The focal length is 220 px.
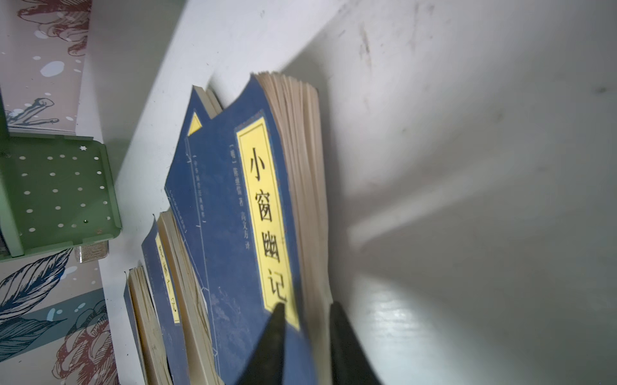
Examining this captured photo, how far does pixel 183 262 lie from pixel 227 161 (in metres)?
0.153

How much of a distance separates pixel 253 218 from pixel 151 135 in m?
0.246

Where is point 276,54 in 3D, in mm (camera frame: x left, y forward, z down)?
(19, 132, -77)

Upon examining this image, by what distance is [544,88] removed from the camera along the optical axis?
6.7cm

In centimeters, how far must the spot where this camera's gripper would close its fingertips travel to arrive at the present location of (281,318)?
1.6

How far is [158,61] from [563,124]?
0.324 meters

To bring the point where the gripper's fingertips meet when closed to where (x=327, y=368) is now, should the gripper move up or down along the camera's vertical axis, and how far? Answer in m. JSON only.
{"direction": "down", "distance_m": 0.022}

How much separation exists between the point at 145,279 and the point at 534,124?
0.456m

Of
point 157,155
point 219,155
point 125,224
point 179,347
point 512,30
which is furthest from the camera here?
point 125,224

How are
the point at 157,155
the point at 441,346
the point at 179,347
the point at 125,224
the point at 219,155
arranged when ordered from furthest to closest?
the point at 125,224
the point at 157,155
the point at 179,347
the point at 219,155
the point at 441,346

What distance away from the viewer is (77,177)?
1.319 ft

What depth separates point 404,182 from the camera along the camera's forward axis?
0.310 feet

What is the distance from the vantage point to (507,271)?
0.077 metres

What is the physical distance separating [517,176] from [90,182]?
59.1 centimetres

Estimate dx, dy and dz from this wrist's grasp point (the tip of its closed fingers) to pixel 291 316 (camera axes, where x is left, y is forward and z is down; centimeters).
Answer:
(0.6, 0.7, 0.5)

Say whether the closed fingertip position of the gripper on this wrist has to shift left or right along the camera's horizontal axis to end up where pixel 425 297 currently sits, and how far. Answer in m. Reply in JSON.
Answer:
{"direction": "right", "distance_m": 0.052}

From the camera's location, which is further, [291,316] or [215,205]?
[215,205]

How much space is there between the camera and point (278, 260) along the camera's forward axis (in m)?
0.106

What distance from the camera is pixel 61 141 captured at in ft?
1.320

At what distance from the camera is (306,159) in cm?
9.9

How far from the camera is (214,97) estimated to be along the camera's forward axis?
17.0 centimetres

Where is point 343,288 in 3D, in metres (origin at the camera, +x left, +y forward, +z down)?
(-0.019, 0.119, 0.051)

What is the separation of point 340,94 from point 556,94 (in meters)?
0.075

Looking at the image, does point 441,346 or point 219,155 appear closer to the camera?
point 441,346

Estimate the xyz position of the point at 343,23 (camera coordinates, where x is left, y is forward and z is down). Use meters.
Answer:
(-0.017, 0.104, -0.075)

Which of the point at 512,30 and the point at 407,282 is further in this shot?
the point at 407,282

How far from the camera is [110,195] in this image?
1.375 feet
